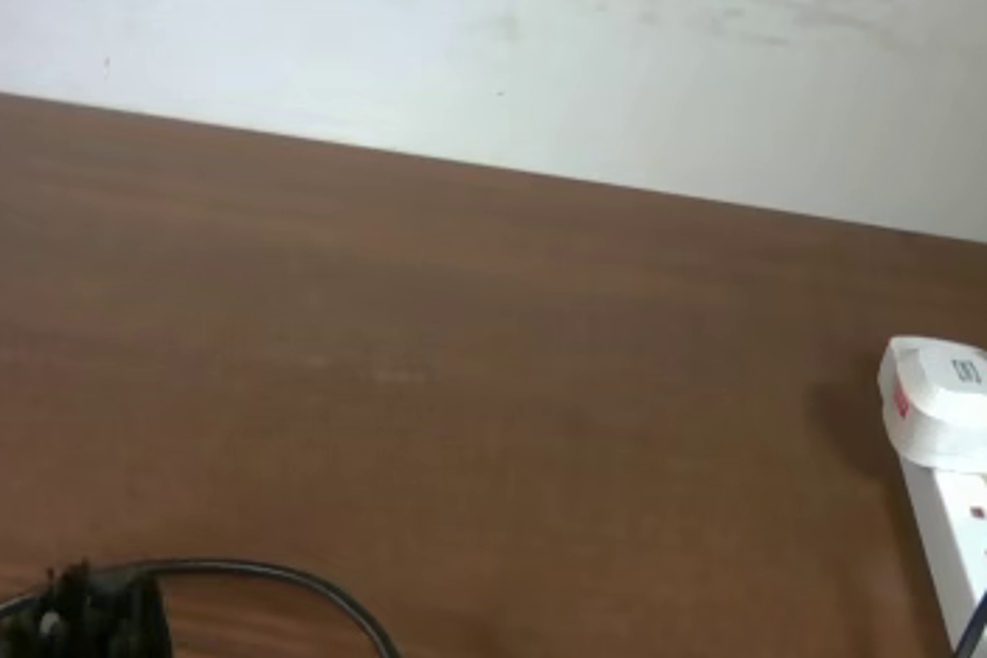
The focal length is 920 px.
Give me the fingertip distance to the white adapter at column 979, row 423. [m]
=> 0.290
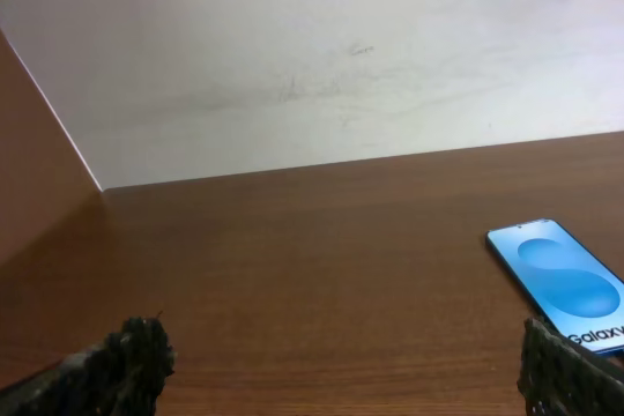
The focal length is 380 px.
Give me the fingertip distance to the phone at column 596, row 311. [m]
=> 0.270
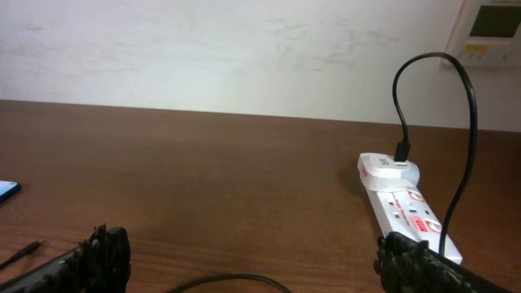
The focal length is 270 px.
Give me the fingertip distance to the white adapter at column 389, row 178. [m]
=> 0.296
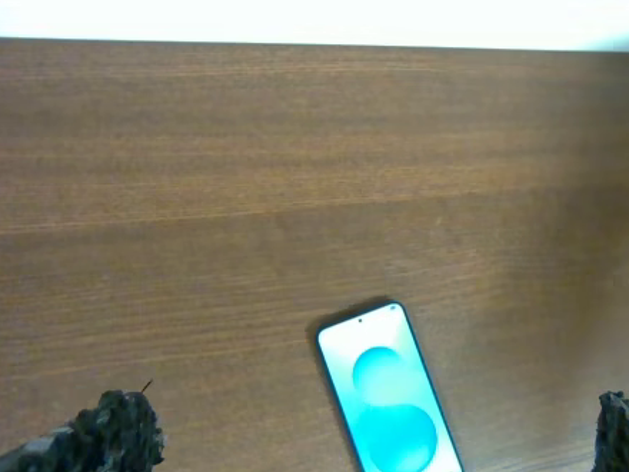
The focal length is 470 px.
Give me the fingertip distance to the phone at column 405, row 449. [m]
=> 0.283
